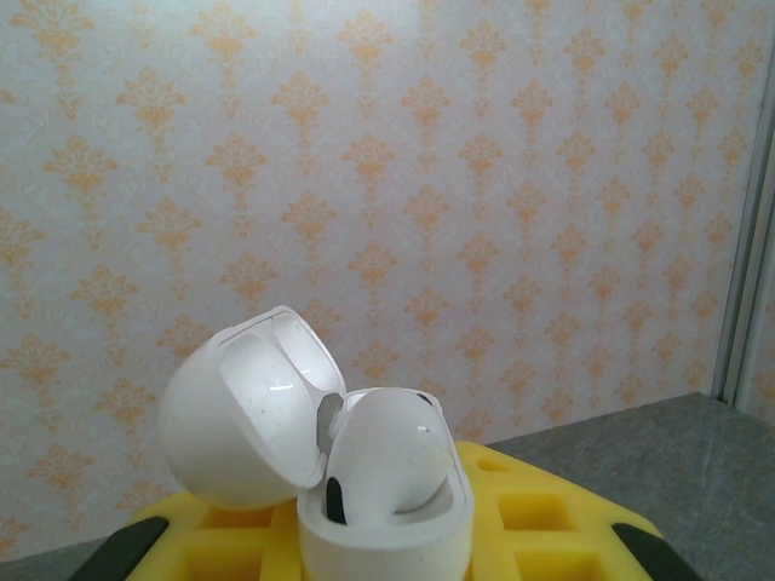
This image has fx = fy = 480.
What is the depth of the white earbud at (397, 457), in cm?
5.9
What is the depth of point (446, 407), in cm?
65.6
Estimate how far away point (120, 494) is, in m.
0.536
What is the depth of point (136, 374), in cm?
51.1
